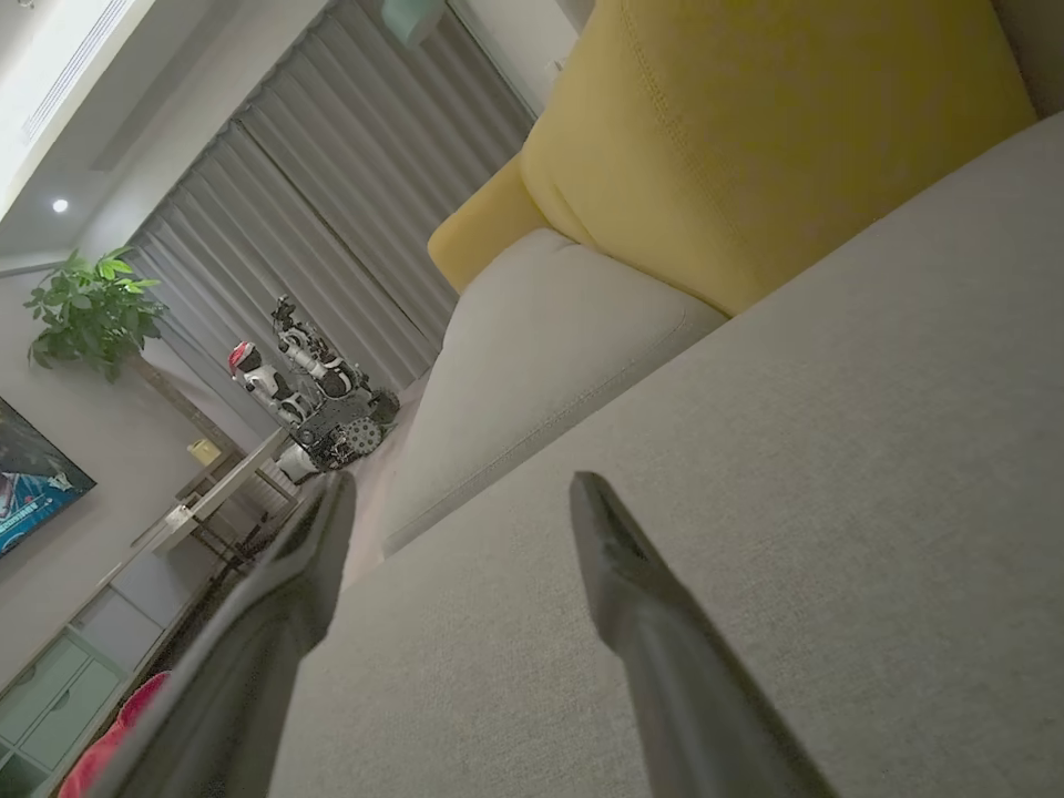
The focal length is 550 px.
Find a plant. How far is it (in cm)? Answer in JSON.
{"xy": [98, 311], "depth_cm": 316.8}
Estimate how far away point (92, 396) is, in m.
3.208
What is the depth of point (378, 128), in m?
3.412
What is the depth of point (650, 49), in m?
0.497
